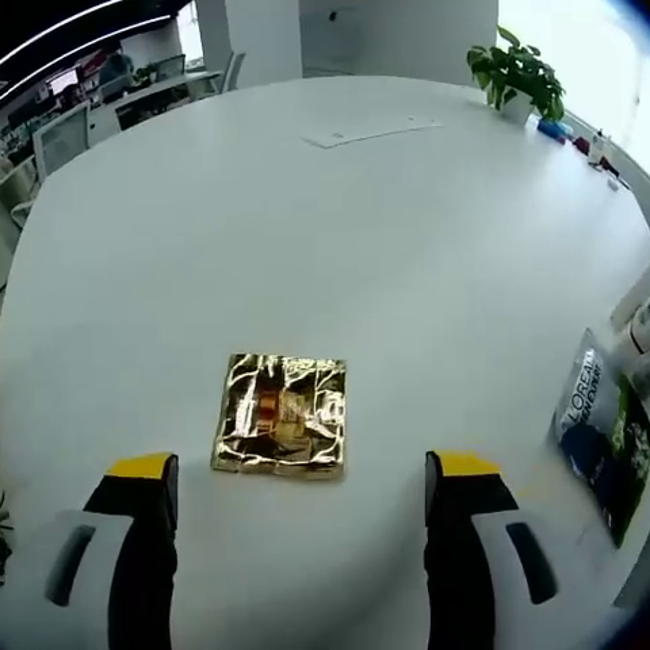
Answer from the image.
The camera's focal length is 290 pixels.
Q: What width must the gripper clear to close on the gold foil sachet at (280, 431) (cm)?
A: Around 6.3 cm across.
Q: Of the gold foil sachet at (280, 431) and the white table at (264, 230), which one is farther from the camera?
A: Looks like the white table.
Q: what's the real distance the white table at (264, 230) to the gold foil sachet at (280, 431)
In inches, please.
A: It comes to 6.0 in.
